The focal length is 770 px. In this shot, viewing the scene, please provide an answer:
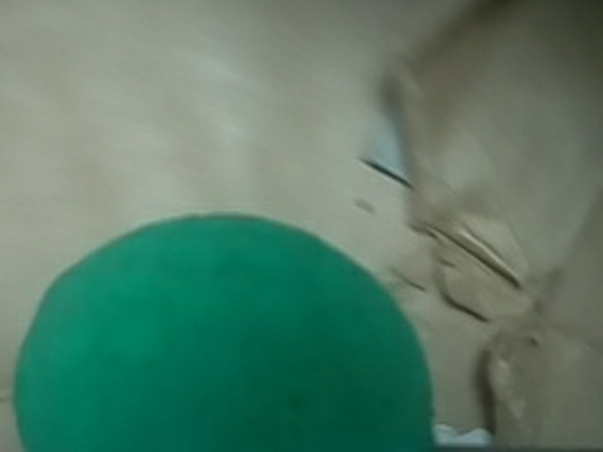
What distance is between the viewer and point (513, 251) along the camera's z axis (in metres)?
0.135

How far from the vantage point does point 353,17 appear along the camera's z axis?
5.27 inches

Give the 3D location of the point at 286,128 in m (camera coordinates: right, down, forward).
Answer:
(-0.002, -0.017, 0.133)

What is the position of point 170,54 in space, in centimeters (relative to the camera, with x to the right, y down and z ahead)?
(-2.2, -2.9, 13.0)

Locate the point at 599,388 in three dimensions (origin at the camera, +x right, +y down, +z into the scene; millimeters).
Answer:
(52, 28, 136)

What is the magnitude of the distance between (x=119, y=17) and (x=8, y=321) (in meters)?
0.055

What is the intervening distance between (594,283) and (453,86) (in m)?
0.042

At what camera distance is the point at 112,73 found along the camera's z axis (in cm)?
12.9

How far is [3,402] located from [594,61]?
11.7cm

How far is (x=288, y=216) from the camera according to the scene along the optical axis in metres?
0.132

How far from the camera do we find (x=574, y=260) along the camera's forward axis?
13.6cm

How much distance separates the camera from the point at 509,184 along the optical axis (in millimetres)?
135

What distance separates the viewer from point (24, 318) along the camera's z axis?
0.411 ft

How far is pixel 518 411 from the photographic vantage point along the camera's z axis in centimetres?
13.5

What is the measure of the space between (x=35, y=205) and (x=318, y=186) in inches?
1.91

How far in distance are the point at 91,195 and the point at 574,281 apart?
8.4 cm

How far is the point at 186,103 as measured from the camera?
5.14 inches

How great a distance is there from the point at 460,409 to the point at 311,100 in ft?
0.193
